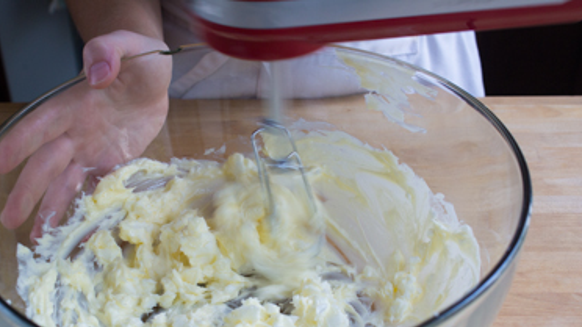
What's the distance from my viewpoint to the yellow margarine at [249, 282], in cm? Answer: The yellow margarine at [249, 282] has a depth from the camera of 53.1 centimetres.
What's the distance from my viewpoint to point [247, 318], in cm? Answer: Point [247, 318] has a depth from the camera of 48.1 centimetres.
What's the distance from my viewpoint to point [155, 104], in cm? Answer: Point [155, 104] has a depth from the camera of 56.4 centimetres.
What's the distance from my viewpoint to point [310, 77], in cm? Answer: Point [310, 77] has a depth from the camera of 55.2 centimetres.
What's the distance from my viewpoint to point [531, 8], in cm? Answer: Point [531, 8] has a depth from the camera of 36.9 centimetres.
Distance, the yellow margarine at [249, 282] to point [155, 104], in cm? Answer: Taking depth into account, the yellow margarine at [249, 282] and point [155, 104] are 13.1 centimetres apart.
